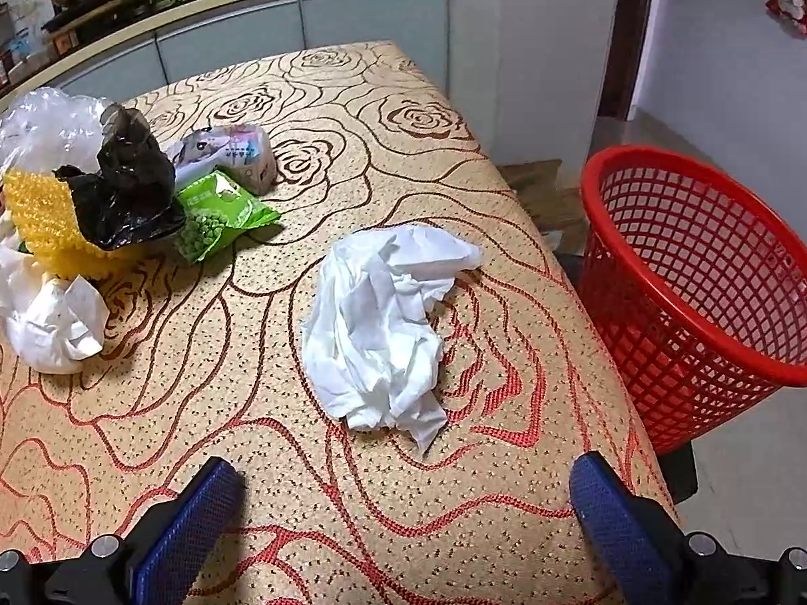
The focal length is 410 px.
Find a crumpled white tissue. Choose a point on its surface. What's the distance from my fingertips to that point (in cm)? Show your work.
Where the fingertips would meet: at (407, 459), depth ≈ 12.9 cm
Crumpled white tissue: at (387, 323), depth ≈ 11.2 cm
Forward = object depth - fingertip depth = 11.2 - 12.9 = -1.7 cm
Right of the fingertips ≈ -0.6 cm
Down from the fingertips ≈ -4.3 cm
Distance = sqrt(forward^2 + right^2 + down^2) = sqrt((-1.7)^2 + (-0.6)^2 + (-4.3)^2) = 4.7 cm
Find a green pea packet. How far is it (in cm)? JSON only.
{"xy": [221, 216], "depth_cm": 16.8}
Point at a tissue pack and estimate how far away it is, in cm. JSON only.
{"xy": [234, 152], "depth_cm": 17.5}
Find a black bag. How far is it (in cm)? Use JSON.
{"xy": [127, 190], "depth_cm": 12.5}
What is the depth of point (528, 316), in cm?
14.4
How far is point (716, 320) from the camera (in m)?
0.286
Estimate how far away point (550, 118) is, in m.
0.877
